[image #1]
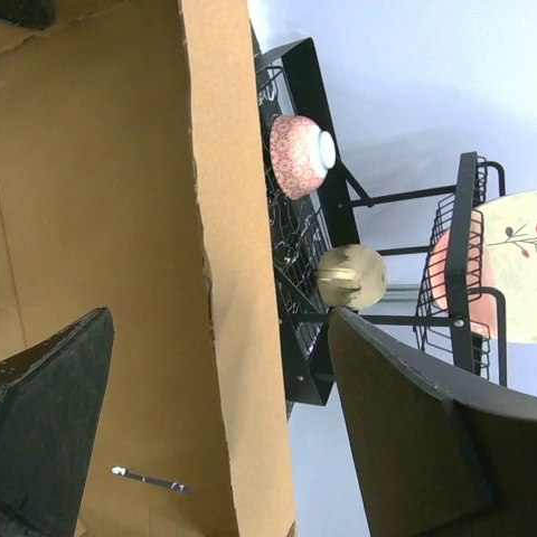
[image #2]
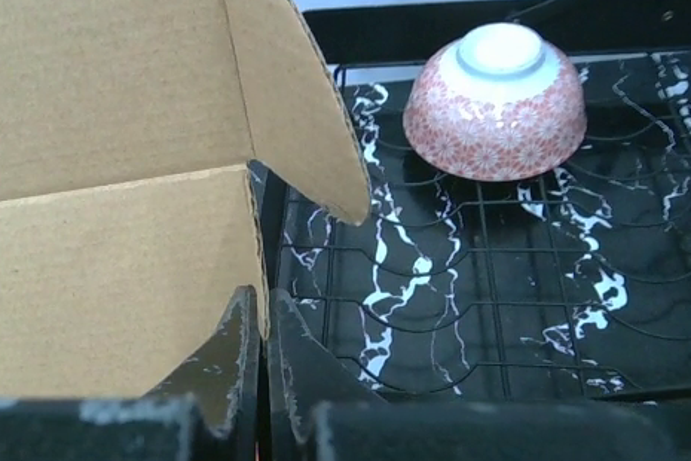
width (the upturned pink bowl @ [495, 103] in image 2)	105 millimeters
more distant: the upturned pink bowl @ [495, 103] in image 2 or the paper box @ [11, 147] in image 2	the upturned pink bowl
